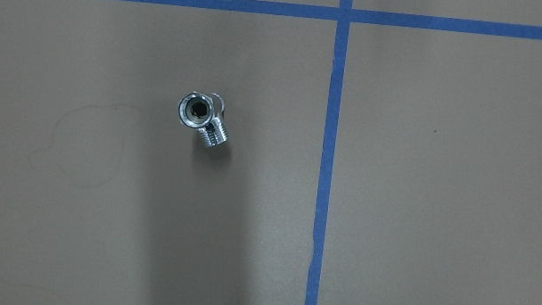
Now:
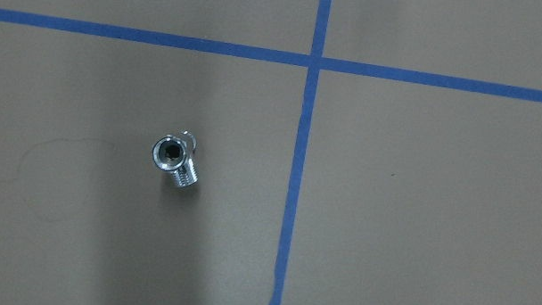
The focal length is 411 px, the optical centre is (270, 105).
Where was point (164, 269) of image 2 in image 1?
[199, 235]
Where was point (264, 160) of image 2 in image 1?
[296, 120]
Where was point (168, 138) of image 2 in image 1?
[193, 95]
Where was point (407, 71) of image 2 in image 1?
[445, 18]
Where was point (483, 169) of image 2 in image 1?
[534, 121]
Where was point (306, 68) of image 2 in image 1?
[335, 21]
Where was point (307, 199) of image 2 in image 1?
[343, 159]
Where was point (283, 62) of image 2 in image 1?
[311, 17]
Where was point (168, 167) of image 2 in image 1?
[195, 124]
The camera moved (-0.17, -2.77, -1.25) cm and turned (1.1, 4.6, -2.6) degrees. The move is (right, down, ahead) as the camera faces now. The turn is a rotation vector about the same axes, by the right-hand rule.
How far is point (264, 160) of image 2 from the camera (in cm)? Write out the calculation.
Match in image 1: (296, 120)
Lens distortion: small
Corrected for the turn = (296, 120) rotated by (-1.1, -4.6, 2.6) degrees = (262, 128)
Parallax in y = 128 − 160 = -32 px
Pixels from centre = 128 − 105 = 23 px
Depth = (focal length × move down − pixels from centre × move ahead) / parallax = (411 × (-2.77) − 23 × (-1.25)) / (-32) = (-1138.47 − (-28.75)) / (-32) = -1109.72 / (-32) = 34.7 cm
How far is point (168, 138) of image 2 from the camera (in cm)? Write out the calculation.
Match in image 1: (193, 95)
Lens distortion: small
Corrected for the turn = (193, 95) rotated by (-1.1, -4.6, 2.6) degrees = (159, 98)
Parallax in y = 98 − 138 = -40 px
Pixels from centre = 98 − 105 = -7 px
Depth = (focal length × move down − pixels from centre × move ahead) / parallax = (411 × (-2.77) − (-7) × (-1.25)) / (-40) = (-1138.47 − 8.75) / (-40) = -1147.22 / (-40) = 28.7 cm
